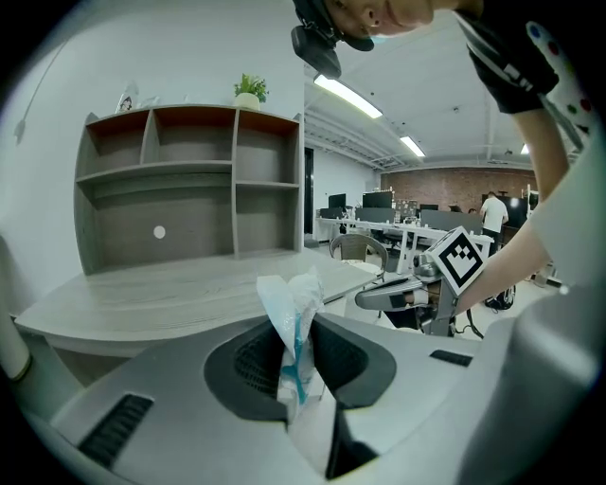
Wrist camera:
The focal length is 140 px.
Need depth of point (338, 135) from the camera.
Somewhere near 3197 mm.

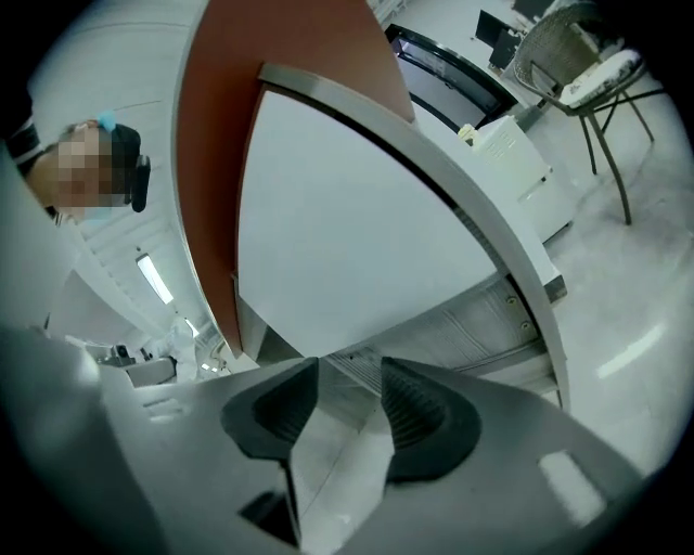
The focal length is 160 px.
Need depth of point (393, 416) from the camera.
Somewhere near 79 mm.

